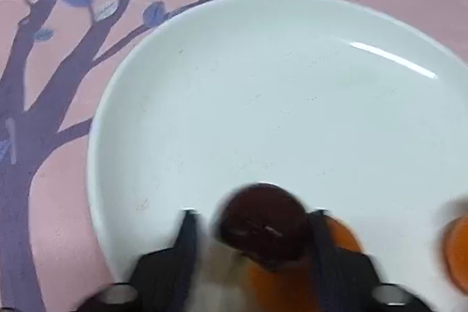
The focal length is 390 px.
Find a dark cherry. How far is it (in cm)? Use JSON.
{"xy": [263, 222], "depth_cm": 10.6}
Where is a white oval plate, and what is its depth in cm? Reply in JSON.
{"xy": [319, 97], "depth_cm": 23.3}
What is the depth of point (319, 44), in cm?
25.4
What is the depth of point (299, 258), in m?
0.109
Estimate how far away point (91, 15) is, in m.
0.245
